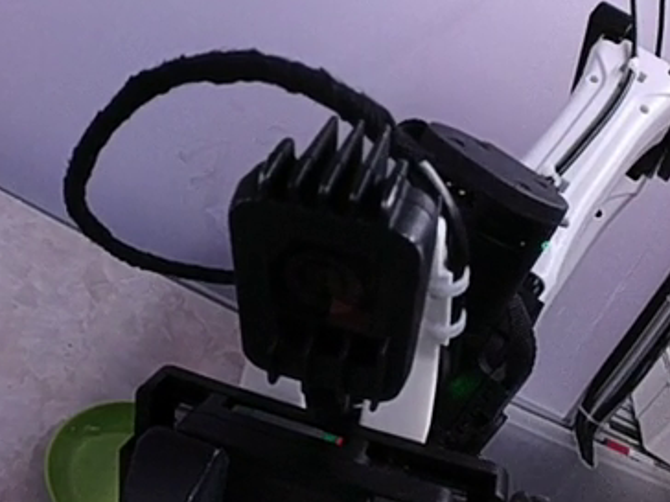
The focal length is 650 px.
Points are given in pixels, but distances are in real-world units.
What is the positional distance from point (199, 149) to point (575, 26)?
0.424 m

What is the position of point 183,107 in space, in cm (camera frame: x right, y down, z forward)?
(-16.6, -15.8, 69.0)

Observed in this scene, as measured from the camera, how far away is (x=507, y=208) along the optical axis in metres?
0.204

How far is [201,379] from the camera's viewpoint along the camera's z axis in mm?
170

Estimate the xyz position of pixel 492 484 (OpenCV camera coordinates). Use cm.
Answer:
(3.9, 5.7, 15.0)

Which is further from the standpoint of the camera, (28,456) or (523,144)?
(523,144)

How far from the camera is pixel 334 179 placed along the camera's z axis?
103mm

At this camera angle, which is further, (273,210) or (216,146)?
(216,146)

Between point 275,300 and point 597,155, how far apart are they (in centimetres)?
27.4

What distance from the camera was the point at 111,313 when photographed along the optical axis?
0.593m

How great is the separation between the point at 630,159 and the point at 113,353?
17.41 inches

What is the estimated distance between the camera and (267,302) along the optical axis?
121mm

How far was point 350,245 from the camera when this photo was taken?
10.7cm

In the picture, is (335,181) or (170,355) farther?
(170,355)

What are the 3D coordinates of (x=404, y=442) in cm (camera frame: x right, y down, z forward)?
(1.8, 4.8, 16.1)

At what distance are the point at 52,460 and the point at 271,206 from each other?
384 millimetres

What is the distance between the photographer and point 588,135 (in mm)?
344

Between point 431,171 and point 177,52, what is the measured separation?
60.4cm

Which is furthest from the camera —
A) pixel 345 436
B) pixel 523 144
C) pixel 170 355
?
pixel 523 144

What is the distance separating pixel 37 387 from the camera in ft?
1.554

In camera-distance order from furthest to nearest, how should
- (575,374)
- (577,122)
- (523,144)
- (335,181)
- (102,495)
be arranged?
(575,374) > (523,144) > (102,495) > (577,122) > (335,181)

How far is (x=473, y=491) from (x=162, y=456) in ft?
0.249

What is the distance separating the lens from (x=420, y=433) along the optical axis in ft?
0.533
